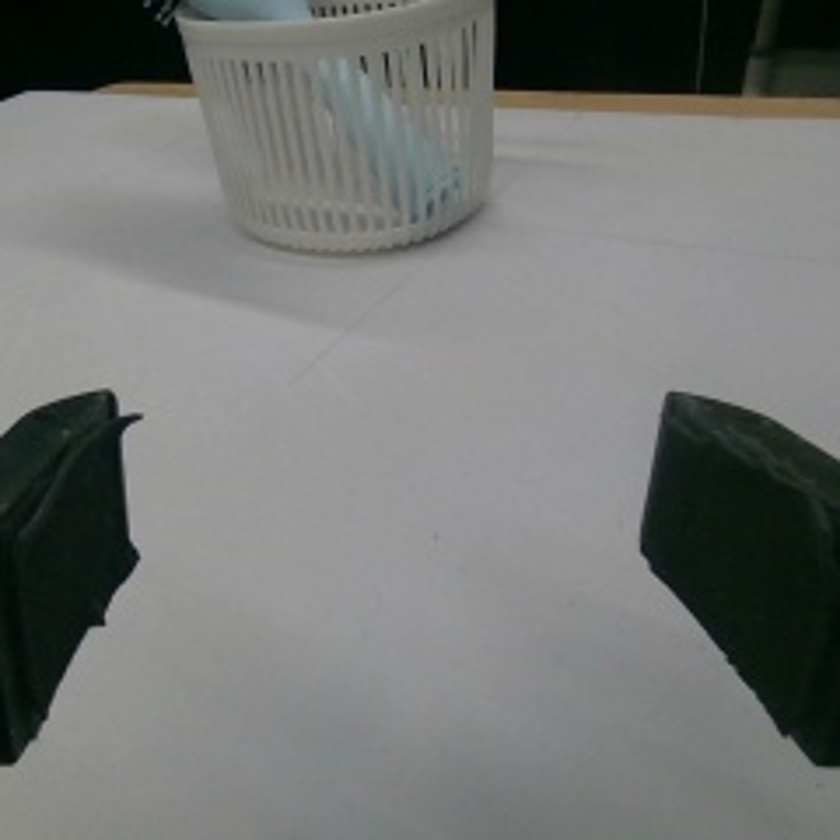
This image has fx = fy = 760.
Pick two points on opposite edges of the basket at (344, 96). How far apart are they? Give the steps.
Physical span ≈ 12.0 cm
Edge pixels: (208, 126), (491, 126)
Span in the image = 491 − 208 = 283 px
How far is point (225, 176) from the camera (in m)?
0.346
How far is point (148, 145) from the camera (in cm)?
49.8
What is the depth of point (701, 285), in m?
0.265
